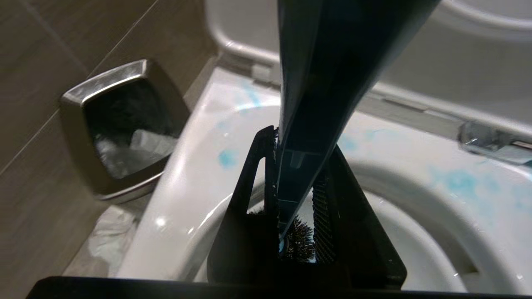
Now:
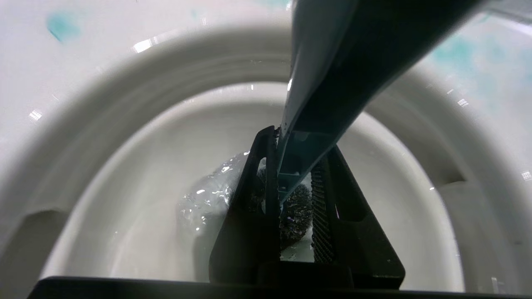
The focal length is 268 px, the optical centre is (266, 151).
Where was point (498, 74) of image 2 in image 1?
[493, 202]
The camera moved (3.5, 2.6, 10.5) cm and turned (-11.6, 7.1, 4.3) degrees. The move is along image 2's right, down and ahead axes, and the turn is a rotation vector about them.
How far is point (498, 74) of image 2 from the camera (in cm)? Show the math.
Same point in image 1: (493, 202)
Lens distortion: small
With the camera's turn undone = (493, 202) rotated by (11.6, -7.1, -4.3) degrees = (440, 131)
Disparity in x = 440 - 498 = -58 px
Pixels from centre = 440 - 266 = 174 px
Depth = (focal length * move right - pixels from centre * move ahead) / disparity = (268 * 3.5 - 174 * 10.5) / (-58) = (938 - 1827) / (-58) = -889 / (-58) = 15.3 cm
